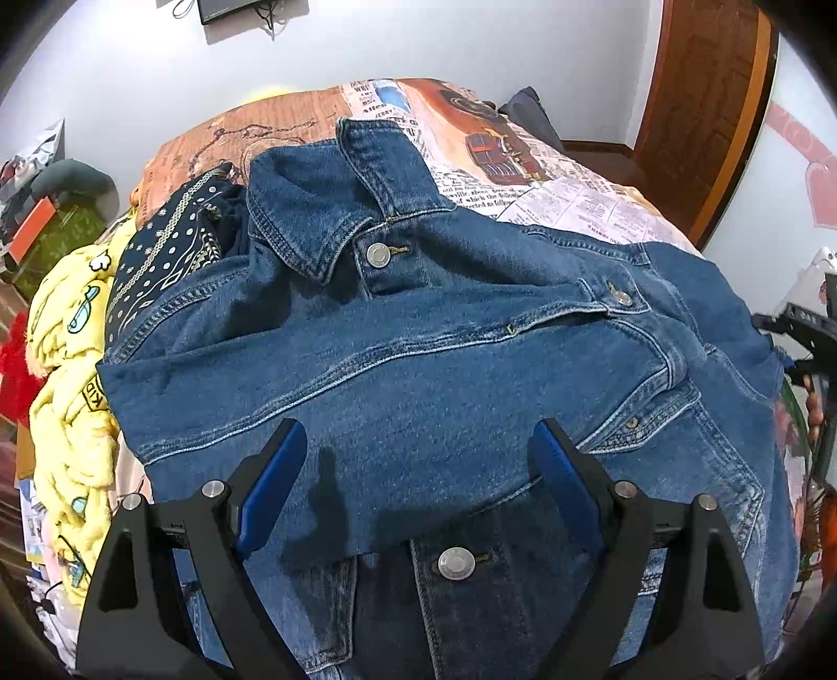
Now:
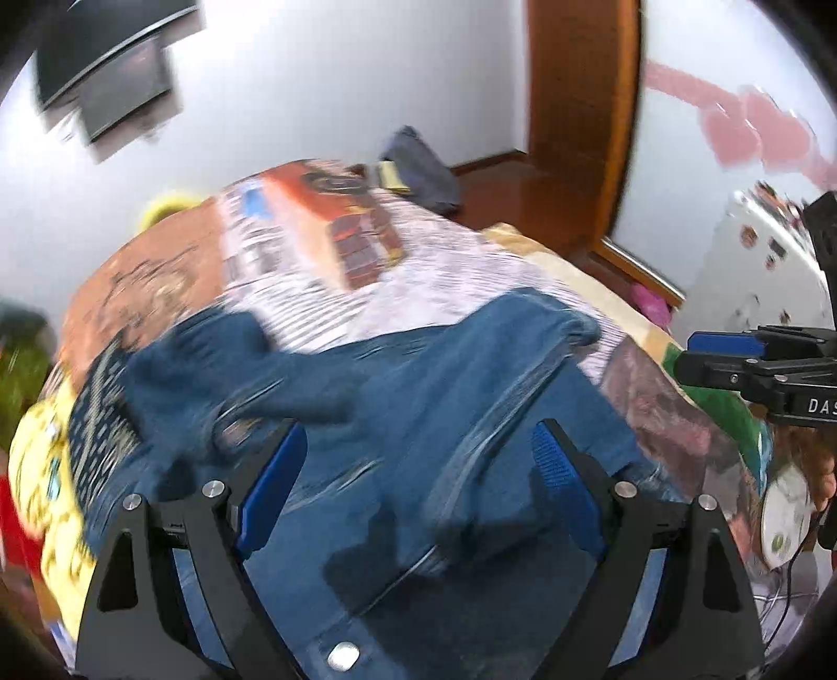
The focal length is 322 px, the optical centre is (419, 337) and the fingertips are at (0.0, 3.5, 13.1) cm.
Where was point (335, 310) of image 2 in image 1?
[486, 193]
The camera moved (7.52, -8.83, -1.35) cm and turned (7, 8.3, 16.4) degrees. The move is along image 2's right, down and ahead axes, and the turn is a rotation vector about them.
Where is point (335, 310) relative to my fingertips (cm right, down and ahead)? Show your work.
Same point in image 1: (486, 193)
Lens distortion: too large to triangulate
Depth by eye: about 33.4 cm
Right of the camera: about -9.0 cm
Down from the camera: about -2.8 cm
From the fingertips = (right, down, depth) - fingertips = (-9.0, -2.8, 33.4) - (0.0, 3.5, 13.1) = (-9.0, -6.3, 20.3) cm
Between the fingers? no
